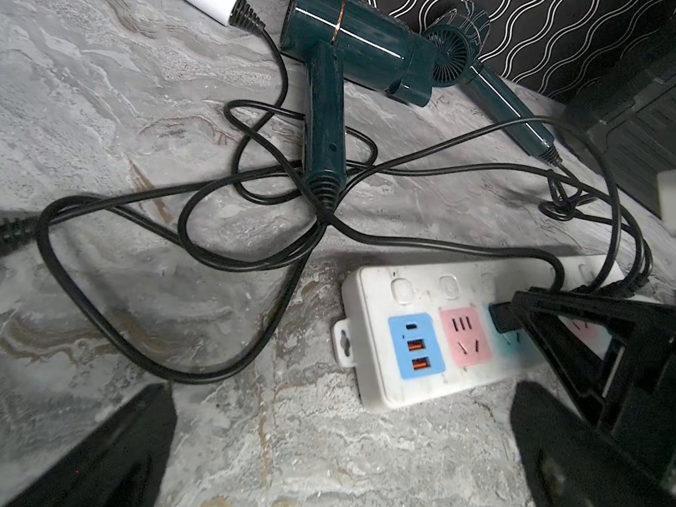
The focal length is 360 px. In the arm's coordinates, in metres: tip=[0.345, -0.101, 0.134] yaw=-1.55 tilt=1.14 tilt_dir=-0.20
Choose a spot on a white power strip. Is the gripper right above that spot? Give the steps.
White power strip: pixel (419, 340)
Spot straight below the gripper: (242, 440)
Error right in the picture: about 0.095 m
Error up in the picture: about 0.050 m
Picture right, in the arm's axes = (cos(yaw), sin(yaw)) = (cos(-1.55), sin(-1.55)) = (0.021, -1.000)
Picture up, in the arm's axes = (-sin(yaw), cos(yaw)) = (1.000, 0.021)
Move = error right * picture right + error up * picture up = 0.095 * (0.021, -1.000) + 0.050 * (1.000, 0.021) = (0.052, -0.094) m
Target = tip + move = (0.345, -0.101) + (0.052, -0.094) = (0.397, -0.195) m
Length of the move = sqrt(0.052^2 + (-0.094)^2) = 0.107 m
Lined up (within 0.02 m)? 0.107 >= 0.02, so no
